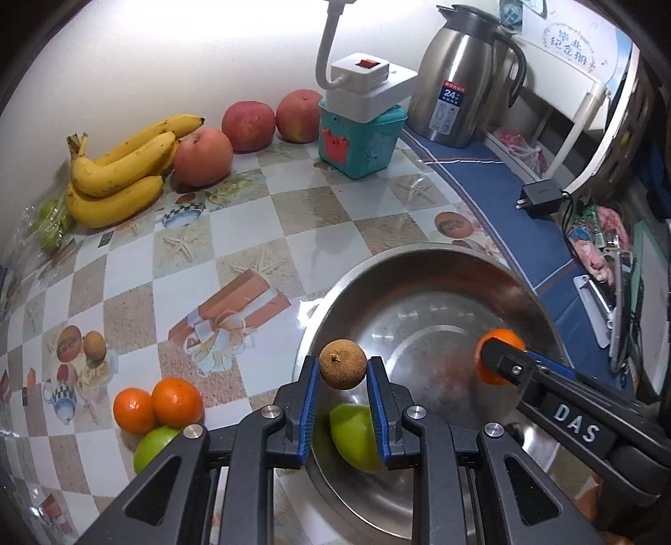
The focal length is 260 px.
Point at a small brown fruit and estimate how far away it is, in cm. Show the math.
Pixel: (343, 364)
Endpoints: (343, 339), (343, 390)
Size in pixels = 390 - 339 = 51 px
Real size: about 2.6 cm
Distance = focal length * real size / size in pixels = 260 * 2.6 / 51 = 13.3 cm
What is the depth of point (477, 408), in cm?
17.3
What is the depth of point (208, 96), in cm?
25.3
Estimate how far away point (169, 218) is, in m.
0.226
